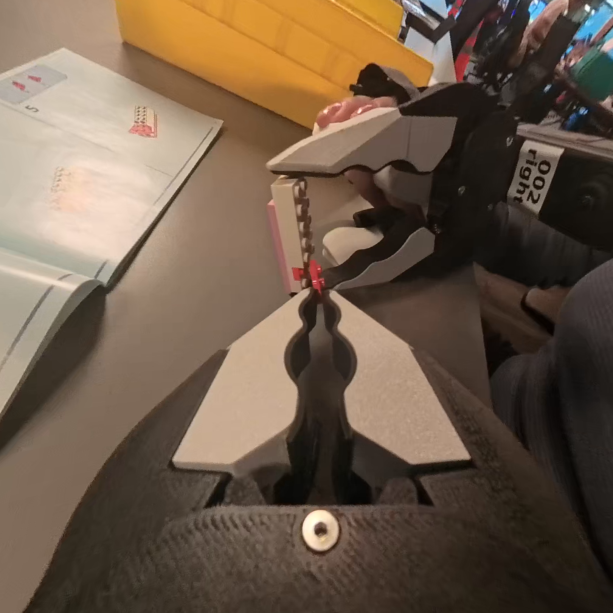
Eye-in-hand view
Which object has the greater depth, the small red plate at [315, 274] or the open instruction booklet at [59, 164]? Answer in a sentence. That's the open instruction booklet.
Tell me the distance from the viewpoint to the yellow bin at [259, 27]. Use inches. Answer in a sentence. I'd say 11.1 in.
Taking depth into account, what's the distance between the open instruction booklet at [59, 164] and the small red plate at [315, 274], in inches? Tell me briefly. Estimated: 6.7 in.
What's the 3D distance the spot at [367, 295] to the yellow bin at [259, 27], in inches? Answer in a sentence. My estimate is 10.0 in.
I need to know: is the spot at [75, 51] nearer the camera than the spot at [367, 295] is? No
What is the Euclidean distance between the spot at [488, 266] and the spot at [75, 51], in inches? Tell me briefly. Around 16.7 in.
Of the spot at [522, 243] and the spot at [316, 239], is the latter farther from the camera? No
